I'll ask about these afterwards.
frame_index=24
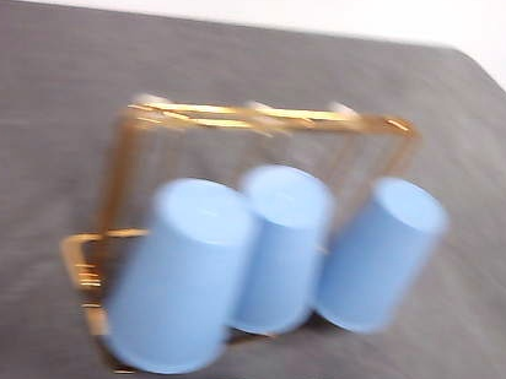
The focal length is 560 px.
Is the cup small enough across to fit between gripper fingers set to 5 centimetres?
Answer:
No.
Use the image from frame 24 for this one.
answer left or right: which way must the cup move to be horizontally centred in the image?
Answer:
Right.
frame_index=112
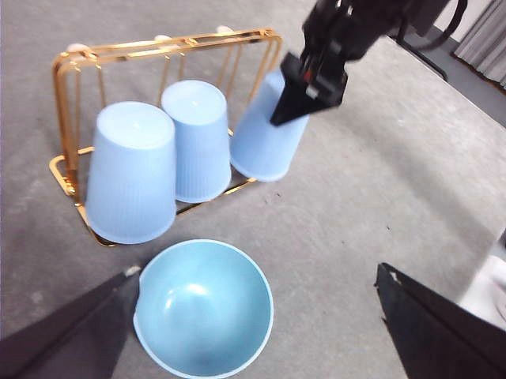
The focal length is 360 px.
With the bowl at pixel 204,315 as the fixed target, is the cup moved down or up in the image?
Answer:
Down.
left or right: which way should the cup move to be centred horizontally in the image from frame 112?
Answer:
Right.
